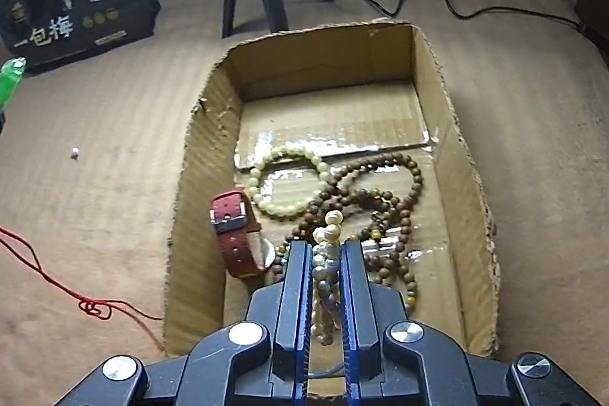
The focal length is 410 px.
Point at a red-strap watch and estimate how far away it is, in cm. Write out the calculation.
Pixel: (234, 222)
Edges: (223, 193), (254, 275)
Apparent size = √((254 − 223)² + (275 − 193)²) = 88 px
True size ≈ 5.3 cm
Distance from the camera = focal length × true size ÷ apparent size = 410 × 5.3 ÷ 88 = 24.7 cm
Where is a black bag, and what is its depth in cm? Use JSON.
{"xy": [75, 5], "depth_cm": 44.5}
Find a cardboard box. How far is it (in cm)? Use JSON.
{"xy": [342, 90], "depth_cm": 36.1}
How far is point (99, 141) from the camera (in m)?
0.388
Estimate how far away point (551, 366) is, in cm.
6.4
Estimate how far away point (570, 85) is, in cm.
33.1
